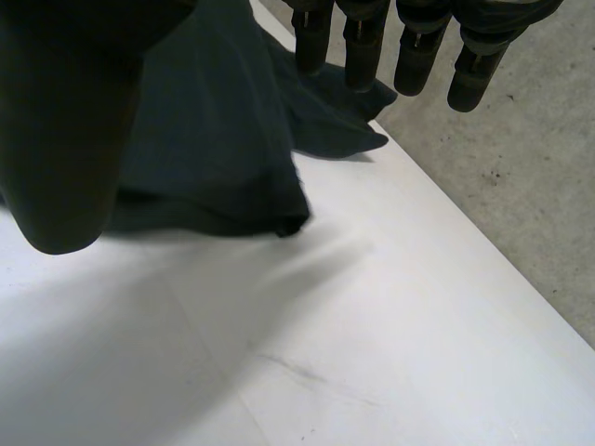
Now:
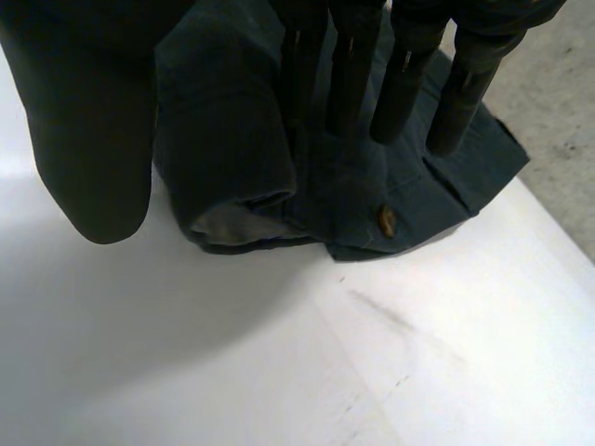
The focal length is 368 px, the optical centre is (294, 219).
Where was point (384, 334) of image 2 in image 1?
[293, 390]
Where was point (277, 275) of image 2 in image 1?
[186, 349]
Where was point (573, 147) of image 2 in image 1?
[498, 174]
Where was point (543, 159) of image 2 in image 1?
[474, 186]
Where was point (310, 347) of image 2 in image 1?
[215, 415]
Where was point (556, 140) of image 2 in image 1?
[483, 169]
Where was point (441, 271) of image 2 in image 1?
[357, 319]
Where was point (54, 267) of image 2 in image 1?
out of view
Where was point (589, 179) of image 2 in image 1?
[515, 203]
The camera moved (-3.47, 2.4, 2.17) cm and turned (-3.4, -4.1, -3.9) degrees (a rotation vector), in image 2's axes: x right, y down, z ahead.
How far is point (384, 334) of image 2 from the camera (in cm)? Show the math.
Match in image 1: (293, 390)
Lens distortion: small
Without the rotation = (293, 390) rotated by (3.4, 4.1, 3.9) degrees = (308, 365)
Parallax in x = 308 - 384 = -76 px
Pixels from centre = 308 - 294 = 14 px
Depth = (focal length * move right - pixels from centre * move ahead) / parallax = (368 * (-3.47) - 14 * 2.17) / (-76) = (-1276.96 - 30.38) / (-76) = -1307.34 / (-76) = 17.2 cm
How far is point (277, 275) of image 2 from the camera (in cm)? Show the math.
Match in image 1: (186, 349)
Lens distortion: small
Without the rotation = (186, 349) rotated by (3.4, 4.1, 3.9) degrees = (208, 316)
Parallax in x = 208 - 277 = -69 px
Pixels from centre = 208 - 294 = -86 px
Depth = (focal length * move right - pixels from centre * move ahead) / parallax = (368 * (-3.47) - (-86) * 2.17) / (-69) = (-1276.96 - (-186.62)) / (-69) = -1090.34 / (-69) = 15.8 cm
